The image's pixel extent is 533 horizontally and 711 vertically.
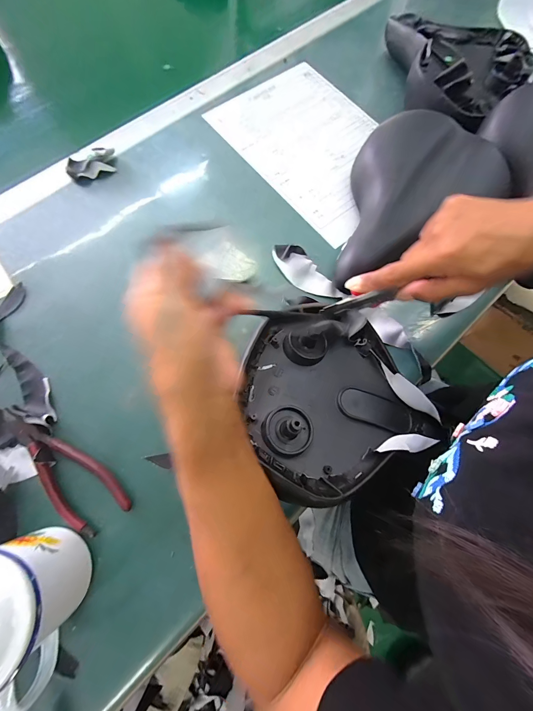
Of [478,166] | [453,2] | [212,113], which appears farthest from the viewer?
[453,2]

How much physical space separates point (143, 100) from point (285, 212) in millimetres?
877

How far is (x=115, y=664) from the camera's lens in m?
0.26

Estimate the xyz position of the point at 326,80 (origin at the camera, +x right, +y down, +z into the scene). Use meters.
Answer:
(0.097, -0.447, 0.473)

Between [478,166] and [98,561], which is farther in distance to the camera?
[478,166]

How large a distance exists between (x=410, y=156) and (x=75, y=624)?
0.60m

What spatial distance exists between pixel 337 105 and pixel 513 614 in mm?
610

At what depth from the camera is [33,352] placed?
0.33 meters

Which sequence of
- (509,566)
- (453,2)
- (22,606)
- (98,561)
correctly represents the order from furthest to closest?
(453,2)
(98,561)
(22,606)
(509,566)

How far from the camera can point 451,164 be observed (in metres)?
0.35

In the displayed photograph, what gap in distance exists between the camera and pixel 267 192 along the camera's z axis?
40.6 cm

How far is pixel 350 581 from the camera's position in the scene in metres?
0.40

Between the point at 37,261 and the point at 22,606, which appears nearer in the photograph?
the point at 22,606

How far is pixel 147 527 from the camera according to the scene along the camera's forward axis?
286 millimetres

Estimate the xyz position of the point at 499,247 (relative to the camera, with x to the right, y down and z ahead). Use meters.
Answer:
(0.168, -0.078, 0.210)

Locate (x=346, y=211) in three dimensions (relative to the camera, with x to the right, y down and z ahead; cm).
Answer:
(11.1, -19.9, 40.2)

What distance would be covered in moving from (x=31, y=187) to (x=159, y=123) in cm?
20.6

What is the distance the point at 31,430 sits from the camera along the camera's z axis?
291 mm

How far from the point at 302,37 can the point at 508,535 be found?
731mm

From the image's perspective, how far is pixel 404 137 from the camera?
36.1 centimetres

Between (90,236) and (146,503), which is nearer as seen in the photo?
(146,503)

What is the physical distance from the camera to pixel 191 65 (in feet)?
2.75

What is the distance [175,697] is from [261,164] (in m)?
0.93
